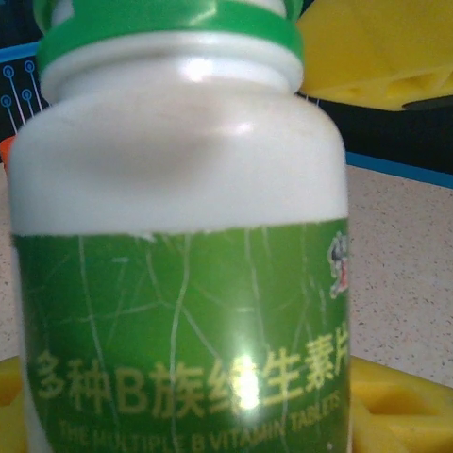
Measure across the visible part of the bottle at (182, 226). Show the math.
Real size ≈ 4.8 cm
Edges: (12, 226), (346, 226)
Apparent size = 346 - 12 = 334 px
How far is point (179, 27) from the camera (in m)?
0.047
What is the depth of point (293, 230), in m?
0.049
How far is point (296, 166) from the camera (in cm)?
4.9
